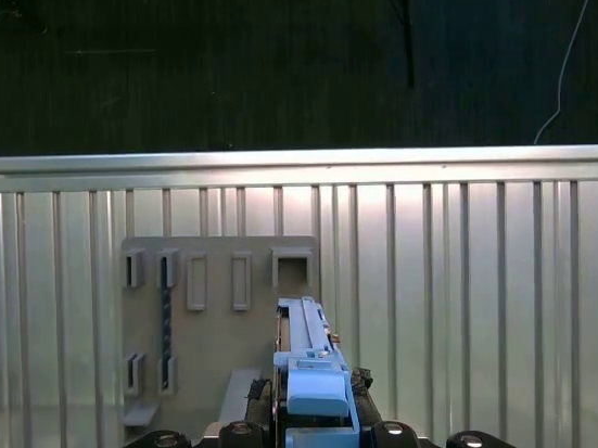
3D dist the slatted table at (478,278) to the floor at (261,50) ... 101 centimetres.
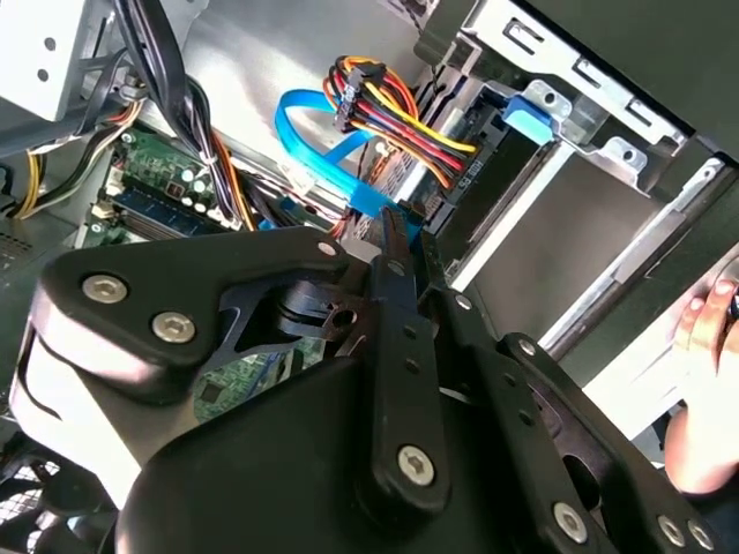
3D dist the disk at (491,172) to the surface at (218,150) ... 15 centimetres.
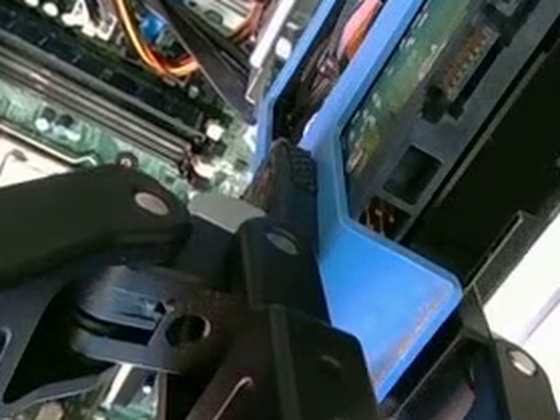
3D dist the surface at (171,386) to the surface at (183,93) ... 30 centimetres.
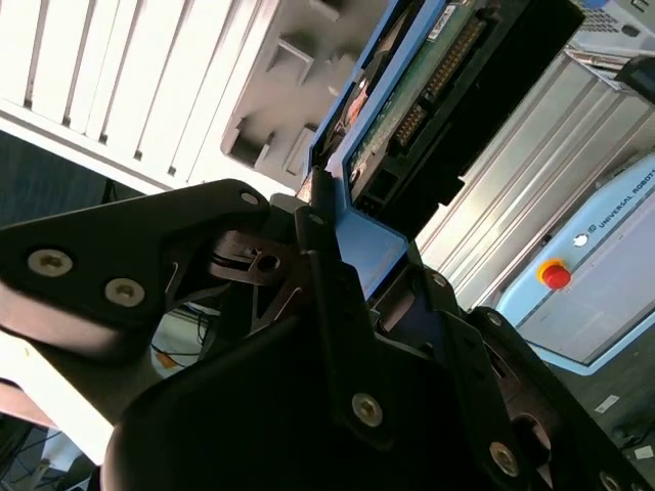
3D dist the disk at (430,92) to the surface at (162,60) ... 37 centimetres.
